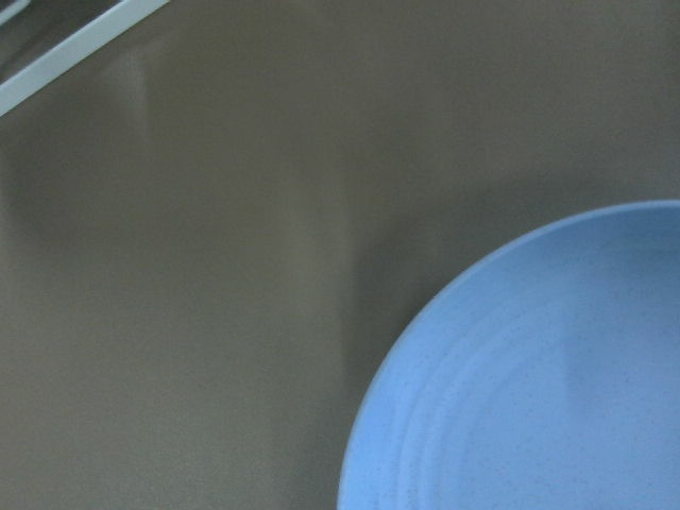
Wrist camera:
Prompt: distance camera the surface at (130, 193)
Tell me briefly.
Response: Its depth is about 8.2in.

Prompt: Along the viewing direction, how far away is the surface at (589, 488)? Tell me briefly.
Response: I'd estimate 7.4in.

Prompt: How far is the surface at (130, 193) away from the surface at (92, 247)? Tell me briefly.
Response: approx 1.1in

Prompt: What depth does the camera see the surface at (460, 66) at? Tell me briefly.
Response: Maybe 7.8in.

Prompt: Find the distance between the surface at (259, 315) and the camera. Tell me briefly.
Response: Estimated at 8.0in.

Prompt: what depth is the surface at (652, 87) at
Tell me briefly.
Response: Maybe 7.5in.

